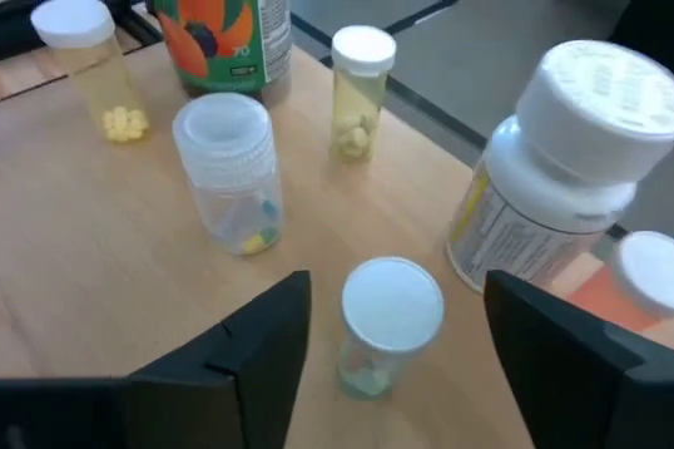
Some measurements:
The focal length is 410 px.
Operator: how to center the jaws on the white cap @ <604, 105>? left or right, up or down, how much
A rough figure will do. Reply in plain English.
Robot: You'd go 5 centimetres right and 5 centimetres up.
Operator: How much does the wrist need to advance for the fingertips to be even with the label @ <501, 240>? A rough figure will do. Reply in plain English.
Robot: Still 4 centimetres.
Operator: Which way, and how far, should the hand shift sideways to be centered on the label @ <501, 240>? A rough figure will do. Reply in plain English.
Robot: Maybe 4 centimetres right.
